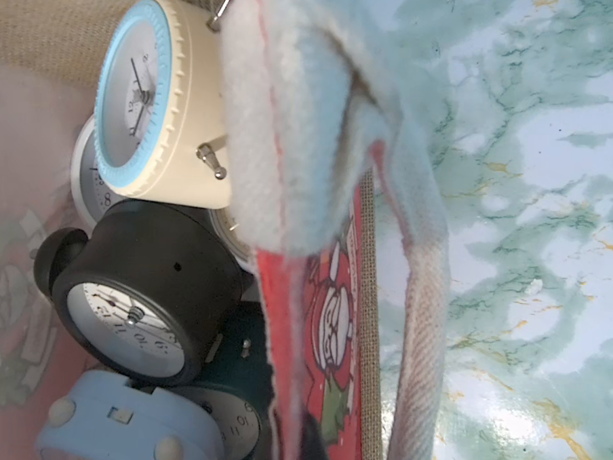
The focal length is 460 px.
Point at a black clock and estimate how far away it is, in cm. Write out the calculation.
Pixel: (144, 288)
Edges: (101, 217), (201, 366)
Apparent size = √((201 − 101)² + (366 − 217)²) = 179 px
True size ≈ 8.6 cm
Distance from the camera = focal length × true size / apparent size = 460 × 8.6 / 179 = 22.1 cm
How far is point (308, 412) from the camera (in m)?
0.084
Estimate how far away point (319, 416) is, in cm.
12.7
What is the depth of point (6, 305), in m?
0.235
